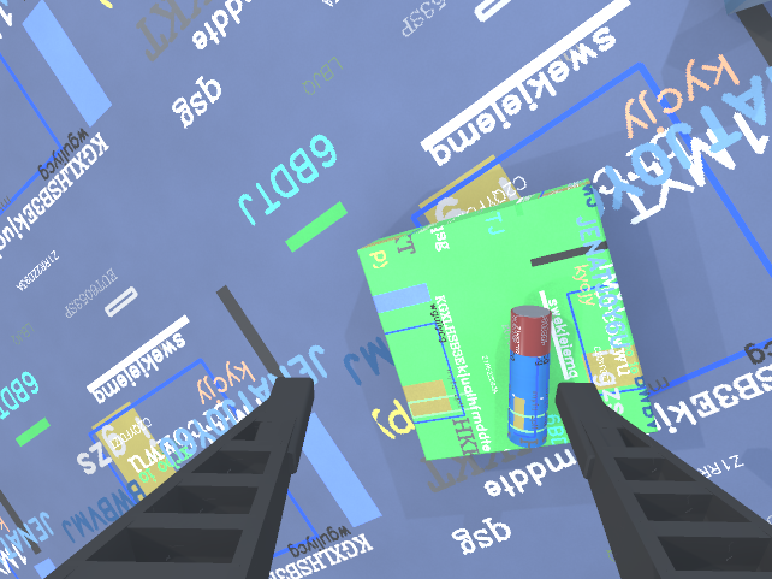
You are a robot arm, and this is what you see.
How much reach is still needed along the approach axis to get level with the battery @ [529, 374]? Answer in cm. about 3.6 cm
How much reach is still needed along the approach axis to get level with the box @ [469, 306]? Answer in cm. about 6.1 cm
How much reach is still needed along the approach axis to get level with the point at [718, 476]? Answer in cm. about 4.2 cm
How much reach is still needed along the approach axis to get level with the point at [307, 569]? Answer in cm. about 7.4 cm
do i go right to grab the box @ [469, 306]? yes
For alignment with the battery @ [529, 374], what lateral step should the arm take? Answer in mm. 36 mm right
